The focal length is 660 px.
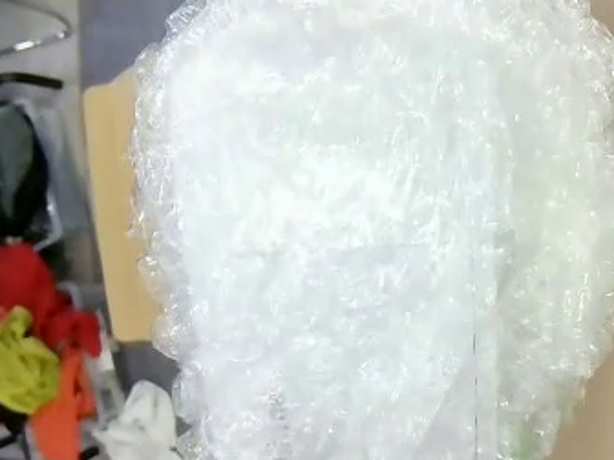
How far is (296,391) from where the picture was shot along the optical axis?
0.311 ft

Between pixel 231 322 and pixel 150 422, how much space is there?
1.64 meters

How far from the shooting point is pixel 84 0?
1.69 meters

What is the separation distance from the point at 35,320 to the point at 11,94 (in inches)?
23.81

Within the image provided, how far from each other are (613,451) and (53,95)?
162.4 cm

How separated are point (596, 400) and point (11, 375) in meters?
1.41

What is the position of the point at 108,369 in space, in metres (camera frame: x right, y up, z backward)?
(-0.503, -0.345, -1.599)

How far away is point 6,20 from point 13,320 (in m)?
0.90

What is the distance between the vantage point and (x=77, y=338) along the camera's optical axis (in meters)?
1.55

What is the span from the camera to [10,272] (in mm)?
1532

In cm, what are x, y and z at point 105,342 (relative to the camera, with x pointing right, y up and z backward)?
(-51.1, -27.6, -160.4)

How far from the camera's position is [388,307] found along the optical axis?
89mm

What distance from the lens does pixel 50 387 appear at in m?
1.52

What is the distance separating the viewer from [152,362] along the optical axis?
5.423 feet

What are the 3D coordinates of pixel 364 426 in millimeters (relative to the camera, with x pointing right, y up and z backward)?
(8, -28, -92)

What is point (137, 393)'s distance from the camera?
63.92 inches

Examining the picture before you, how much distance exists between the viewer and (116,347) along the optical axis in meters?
1.65

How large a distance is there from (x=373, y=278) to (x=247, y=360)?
23 millimetres
